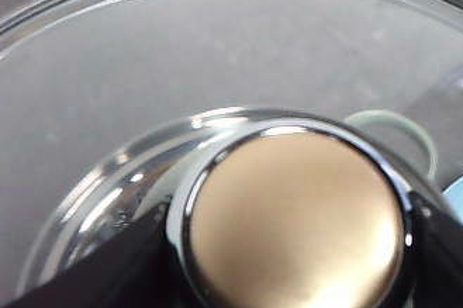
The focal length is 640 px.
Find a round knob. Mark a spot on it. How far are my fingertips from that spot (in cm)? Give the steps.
Where the fingertips would meet: pixel (291, 214), depth ≈ 13.3 cm
Round knob: pixel (296, 224), depth ≈ 10.5 cm
Forward = object depth − fingertip depth = 10.5 − 13.3 = -2.8 cm
Right of the fingertips ≈ 0.1 cm
Down from the fingertips ≈ -0.4 cm
Straight-line distance = √(forward² + right² + down²) = √((-2.8)² + 0.1² + (-0.4)²) = 2.8 cm
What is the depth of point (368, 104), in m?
0.572
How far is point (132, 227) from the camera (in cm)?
11.3
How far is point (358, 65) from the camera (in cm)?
60.0
